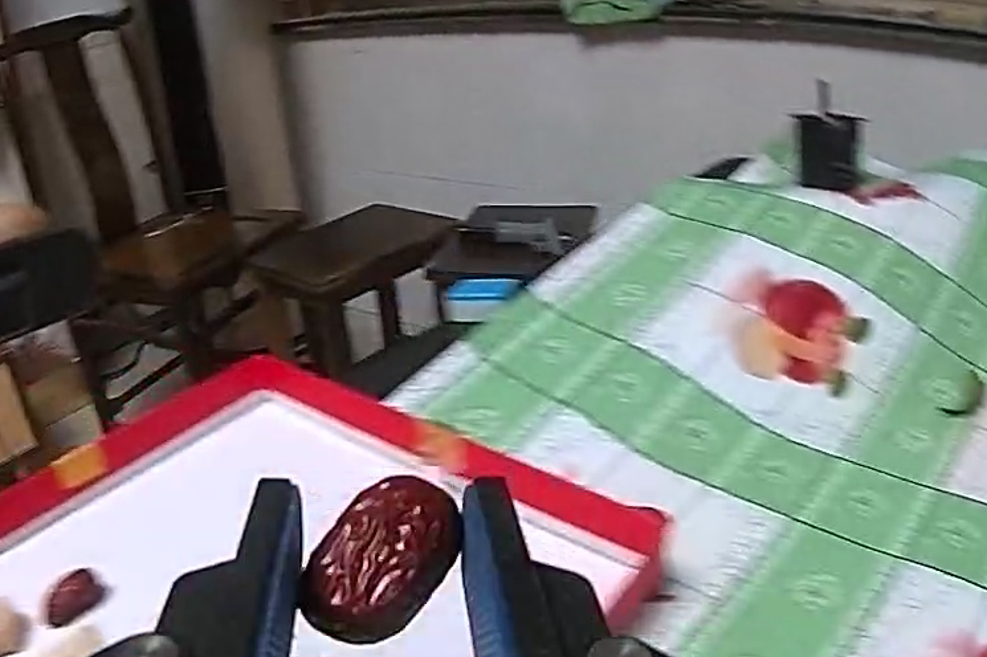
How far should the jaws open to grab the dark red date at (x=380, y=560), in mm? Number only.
17
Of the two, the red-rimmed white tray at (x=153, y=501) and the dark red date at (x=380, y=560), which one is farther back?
red-rimmed white tray
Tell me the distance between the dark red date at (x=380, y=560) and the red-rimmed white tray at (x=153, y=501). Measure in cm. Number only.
30.4
